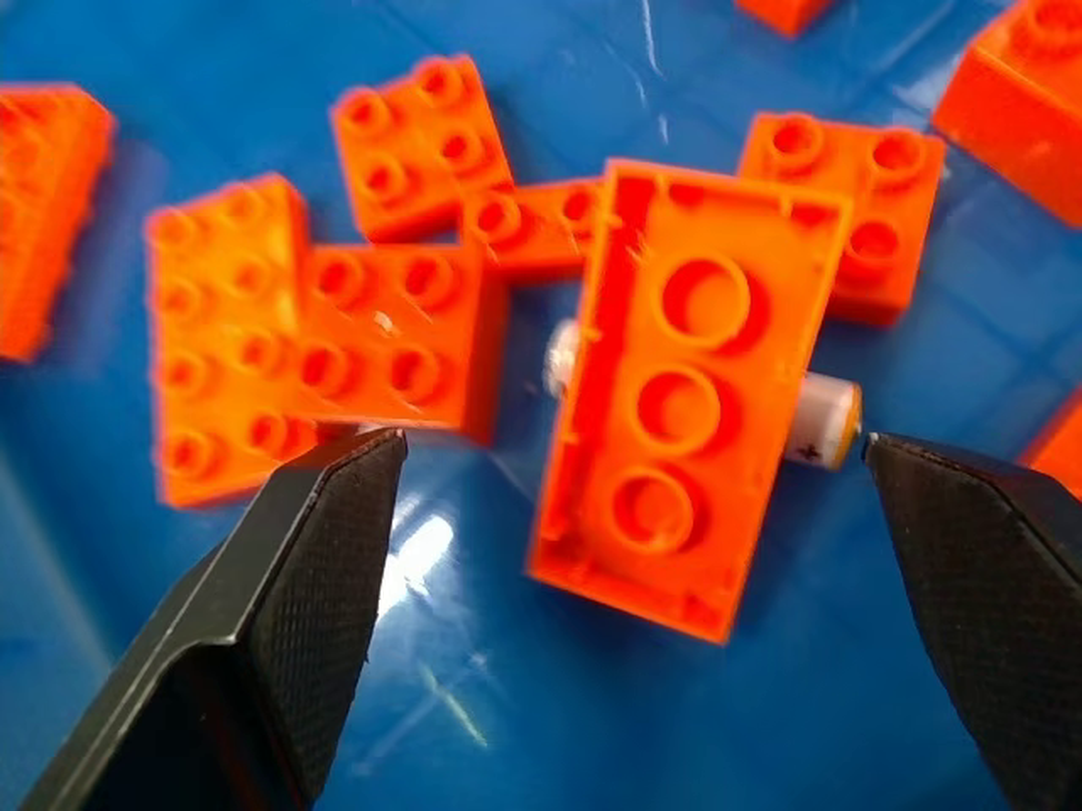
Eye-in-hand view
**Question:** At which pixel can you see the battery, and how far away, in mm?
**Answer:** (x=830, y=424), 103 mm

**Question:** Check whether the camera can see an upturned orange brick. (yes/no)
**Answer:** Yes.

